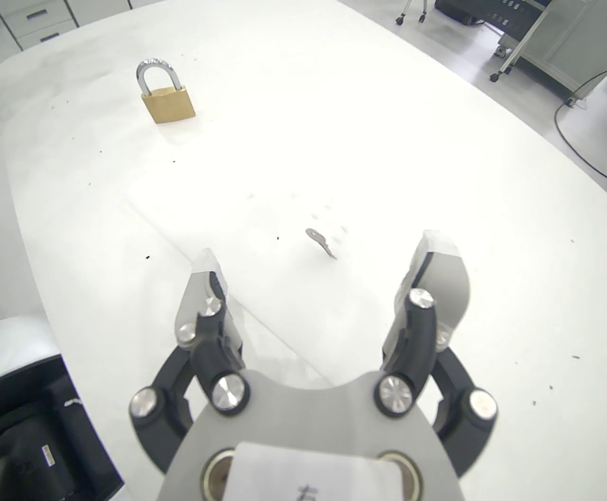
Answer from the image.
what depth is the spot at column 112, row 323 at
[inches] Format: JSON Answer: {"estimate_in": 6.4}
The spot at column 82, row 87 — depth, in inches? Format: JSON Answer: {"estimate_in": 10.6}
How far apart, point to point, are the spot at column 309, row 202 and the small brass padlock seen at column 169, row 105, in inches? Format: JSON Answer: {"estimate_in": 7.4}
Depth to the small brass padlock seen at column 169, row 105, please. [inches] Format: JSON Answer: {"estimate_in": 9.3}
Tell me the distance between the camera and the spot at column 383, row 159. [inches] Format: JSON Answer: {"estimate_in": 9.7}
